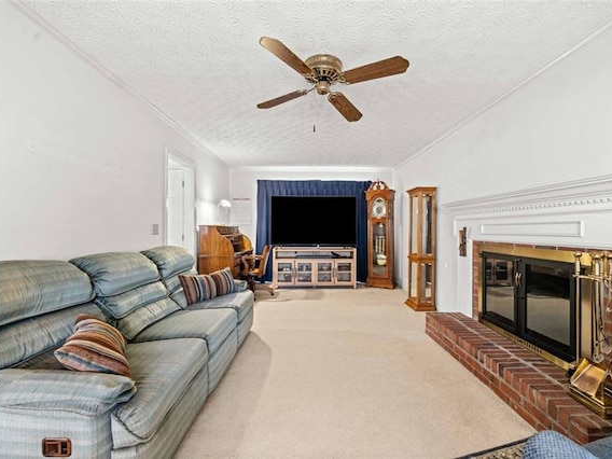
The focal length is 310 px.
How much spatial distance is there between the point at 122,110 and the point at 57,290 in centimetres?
178

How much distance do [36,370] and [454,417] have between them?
2.29 meters

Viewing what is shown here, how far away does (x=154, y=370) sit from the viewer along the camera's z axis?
1694 mm

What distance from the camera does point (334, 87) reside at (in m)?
2.79

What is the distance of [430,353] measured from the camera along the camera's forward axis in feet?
9.65

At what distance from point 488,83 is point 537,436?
8.75ft

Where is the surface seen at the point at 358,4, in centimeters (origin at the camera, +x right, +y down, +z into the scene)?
(29, -123, 172)

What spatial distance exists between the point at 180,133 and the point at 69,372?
10.8 feet

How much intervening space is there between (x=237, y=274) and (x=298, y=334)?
180cm

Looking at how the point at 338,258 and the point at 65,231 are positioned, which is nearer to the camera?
the point at 65,231

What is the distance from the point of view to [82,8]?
6.08 feet

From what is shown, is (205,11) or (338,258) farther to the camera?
(338,258)

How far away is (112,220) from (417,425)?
9.16 feet

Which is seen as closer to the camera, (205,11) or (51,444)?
(51,444)

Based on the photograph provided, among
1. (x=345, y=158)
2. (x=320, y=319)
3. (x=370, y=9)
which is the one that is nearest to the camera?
(x=370, y=9)

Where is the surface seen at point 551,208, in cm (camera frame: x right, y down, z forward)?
(180, -15, 222)

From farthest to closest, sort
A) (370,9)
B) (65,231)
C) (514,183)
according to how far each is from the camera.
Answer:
(514,183) → (65,231) → (370,9)

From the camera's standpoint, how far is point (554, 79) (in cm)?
223

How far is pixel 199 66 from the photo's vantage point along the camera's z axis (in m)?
2.45

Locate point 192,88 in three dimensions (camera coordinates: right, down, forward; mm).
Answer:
(-1009, -1258, 2871)

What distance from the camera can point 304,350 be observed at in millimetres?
3098

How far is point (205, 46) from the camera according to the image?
2.18m

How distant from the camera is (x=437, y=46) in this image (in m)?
2.08
